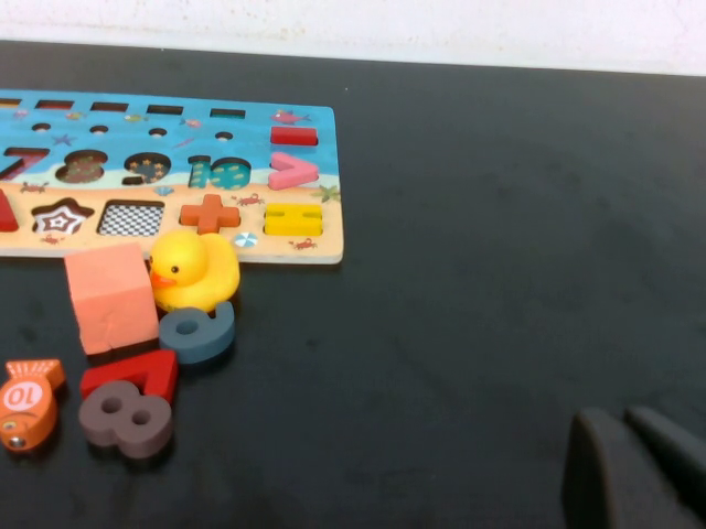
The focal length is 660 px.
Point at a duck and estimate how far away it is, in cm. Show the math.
Location: (193, 271)
Opposite edges: (150, 271), (238, 271)
Apparent span = 238 - 150 = 88 px
Actual span ≈ 4.1 cm
Distance = focal length * actual span / apparent span = 660 * 4.1 / 88 = 30.7 cm
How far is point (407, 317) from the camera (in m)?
0.322
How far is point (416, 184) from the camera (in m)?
0.406
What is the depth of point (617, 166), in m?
0.441
